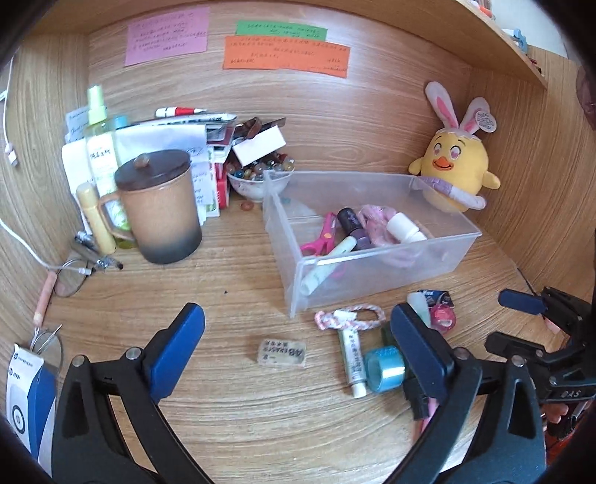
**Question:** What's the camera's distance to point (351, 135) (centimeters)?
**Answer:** 40.1 cm.

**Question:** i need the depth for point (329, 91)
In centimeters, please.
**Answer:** 33.6 cm.

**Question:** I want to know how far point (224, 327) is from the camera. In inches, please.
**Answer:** 7.7 in.

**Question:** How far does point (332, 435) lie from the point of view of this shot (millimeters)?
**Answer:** 127 mm.

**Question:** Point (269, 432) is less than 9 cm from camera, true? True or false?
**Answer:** False.

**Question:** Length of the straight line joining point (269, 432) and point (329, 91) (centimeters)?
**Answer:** 46.4 cm.

